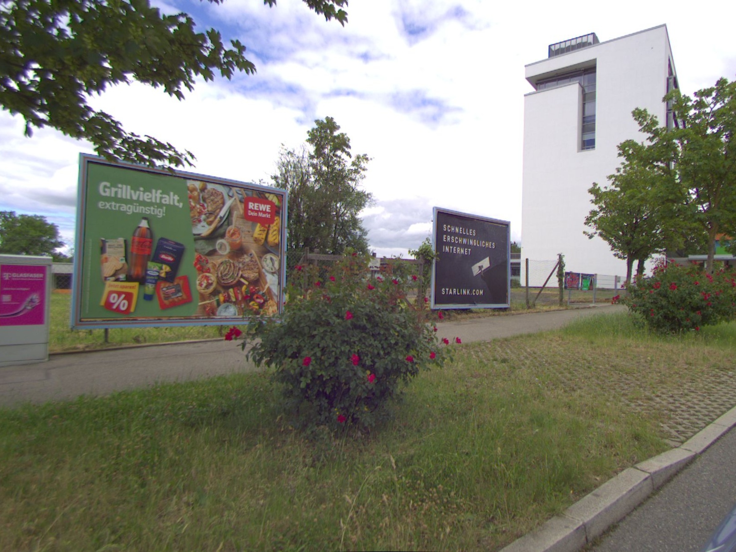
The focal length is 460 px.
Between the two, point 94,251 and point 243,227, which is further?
point 243,227

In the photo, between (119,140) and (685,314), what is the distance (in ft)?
35.0

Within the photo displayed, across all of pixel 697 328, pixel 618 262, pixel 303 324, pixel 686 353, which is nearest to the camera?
pixel 303 324

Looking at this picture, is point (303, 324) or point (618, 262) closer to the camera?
point (303, 324)

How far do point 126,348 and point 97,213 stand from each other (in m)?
2.26

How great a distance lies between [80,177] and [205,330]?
3.64m

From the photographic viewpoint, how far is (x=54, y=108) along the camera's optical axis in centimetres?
313

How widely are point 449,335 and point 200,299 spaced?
17.0 ft

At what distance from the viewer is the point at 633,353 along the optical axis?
7.84 meters

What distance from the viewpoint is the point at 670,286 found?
31.5ft

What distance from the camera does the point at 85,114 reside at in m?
3.29

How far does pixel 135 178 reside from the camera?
8.31 m

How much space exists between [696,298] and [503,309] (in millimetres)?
6139

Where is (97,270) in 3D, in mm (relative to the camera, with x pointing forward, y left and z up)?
(7954, 4562, 87)

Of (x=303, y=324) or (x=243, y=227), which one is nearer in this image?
(x=303, y=324)

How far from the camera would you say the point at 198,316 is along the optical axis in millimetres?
8922

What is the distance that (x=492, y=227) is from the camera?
48.0ft

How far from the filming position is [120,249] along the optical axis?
815 centimetres

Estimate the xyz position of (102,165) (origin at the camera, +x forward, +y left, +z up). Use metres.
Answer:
(7.96, 4.50, 1.81)

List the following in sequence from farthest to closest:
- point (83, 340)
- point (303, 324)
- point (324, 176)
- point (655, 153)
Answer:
point (324, 176), point (655, 153), point (83, 340), point (303, 324)

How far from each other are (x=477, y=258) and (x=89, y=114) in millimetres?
12035

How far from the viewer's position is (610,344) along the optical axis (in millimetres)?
8868

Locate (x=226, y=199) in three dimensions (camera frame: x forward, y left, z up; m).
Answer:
(9.30, 2.83, 1.47)
